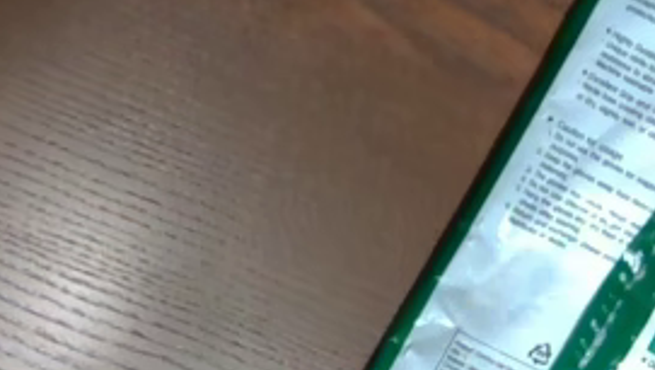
Question: Tell me the distance from the viewpoint to the spot at pixel (499,209). (in inches)
Answer: Maybe 10.6 inches.

Question: Tell me the distance from the viewpoint to the spot at pixel (247,56). (in inches)
Answer: Maybe 10.2 inches.

Question: Tell me the distance from the viewpoint to the spot at pixel (184,199). (in inches)
Answer: Maybe 10.5 inches.

Question: Tell me the distance from the viewpoint to the spot at pixel (419,281). (in inches)
Answer: Maybe 11.1 inches.

Question: Tell me the distance from the viewpoint to the spot at pixel (339,168). (in inches)
Answer: Maybe 10.6 inches.

